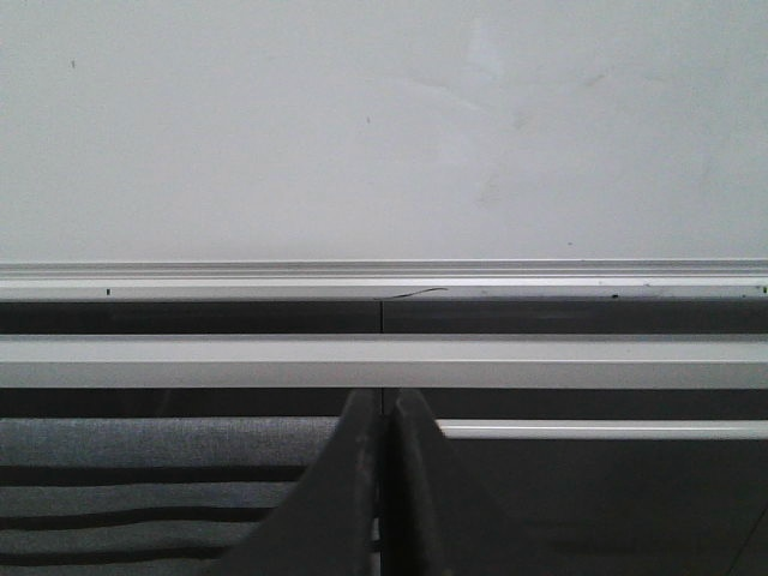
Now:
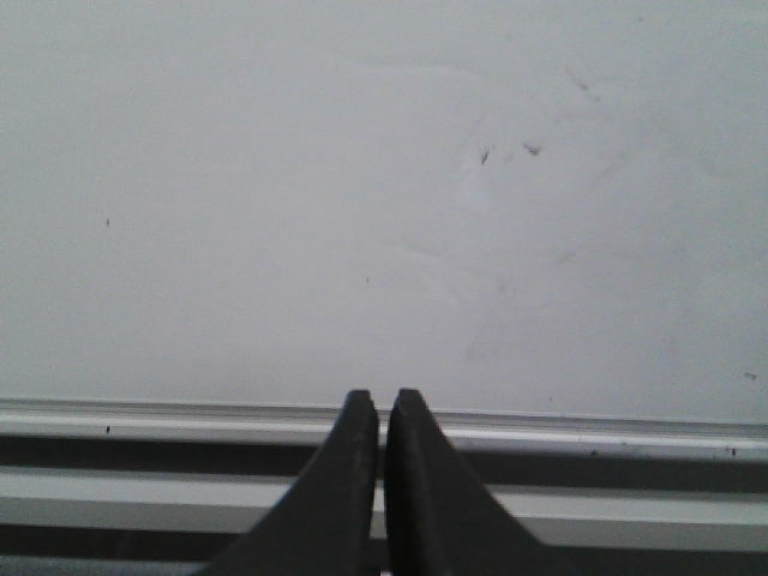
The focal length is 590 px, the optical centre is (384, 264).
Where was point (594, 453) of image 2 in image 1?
[616, 296]
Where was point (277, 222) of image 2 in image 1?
[266, 58]
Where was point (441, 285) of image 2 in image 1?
[450, 122]
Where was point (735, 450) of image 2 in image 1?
[765, 288]
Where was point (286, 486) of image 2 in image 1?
[305, 342]
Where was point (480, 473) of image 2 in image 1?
[498, 322]
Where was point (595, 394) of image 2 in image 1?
[619, 235]
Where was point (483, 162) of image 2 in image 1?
out of view
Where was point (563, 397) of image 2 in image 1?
[584, 241]
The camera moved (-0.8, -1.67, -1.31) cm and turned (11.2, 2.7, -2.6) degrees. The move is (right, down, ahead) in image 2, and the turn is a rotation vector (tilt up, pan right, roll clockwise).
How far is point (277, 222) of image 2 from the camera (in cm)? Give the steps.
Same point in image 1: (266, 58)
Lens distortion: small
With the camera's turn undone = (266, 58) rotated by (-11.2, -2.7, 2.6) degrees = (250, 174)
Shift in y = 174 - 222 = -48 px
Pixels from centre = 174 - 264 = -90 px
Depth = (focal length · move down - pixels from centre · move ahead) / shift = (590 · (-1.67) - (-90) · (-1.31)) / (-48) = (-985.3 - 117.9) / (-48) = -1103.2 / (-48) = 23.0 cm
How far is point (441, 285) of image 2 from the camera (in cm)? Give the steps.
Same point in image 1: (450, 122)
Lens distortion: small
With the camera's turn undone = (450, 122) rotated by (-11.2, -2.7, 2.6) degrees = (424, 243)
Shift in y = 243 - 285 = -42 px
Pixels from centre = 243 - 264 = -21 px
Depth = (focal length · move down - pixels from centre · move ahead) / shift = (590 · (-1.67) - (-21) · (-1.31)) / (-42) = (-985.3 - 27.51) / (-42) = -1012.81 / (-42) = 24.1 cm
